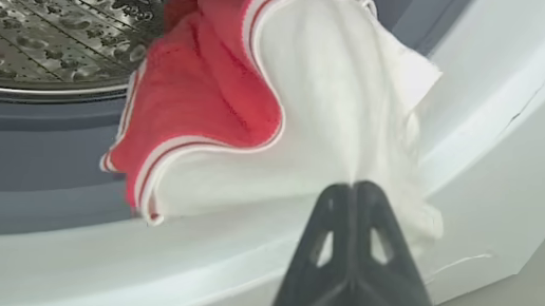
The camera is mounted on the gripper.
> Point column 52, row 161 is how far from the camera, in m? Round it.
0.27m, roughly.
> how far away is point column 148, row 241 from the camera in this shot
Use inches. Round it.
It's roughly 11in from the lens.
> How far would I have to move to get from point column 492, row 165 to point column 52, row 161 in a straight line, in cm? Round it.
The distance is about 24cm.
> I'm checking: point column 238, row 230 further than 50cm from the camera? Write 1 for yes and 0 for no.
0
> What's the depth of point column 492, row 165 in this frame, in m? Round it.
Point column 492, row 165 sits about 0.31m away.
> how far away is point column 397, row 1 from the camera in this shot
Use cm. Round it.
Estimated at 25cm.
